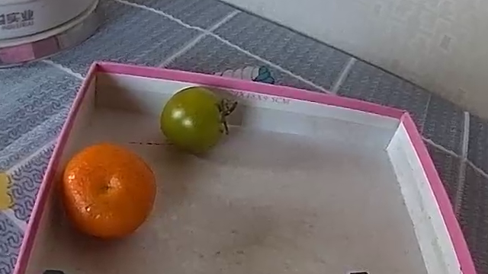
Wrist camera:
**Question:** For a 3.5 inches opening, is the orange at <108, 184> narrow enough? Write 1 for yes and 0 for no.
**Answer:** 1

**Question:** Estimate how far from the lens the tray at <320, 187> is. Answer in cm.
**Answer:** Around 24.6 centimetres.

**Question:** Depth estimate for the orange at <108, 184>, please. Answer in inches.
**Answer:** Around 7.3 inches.

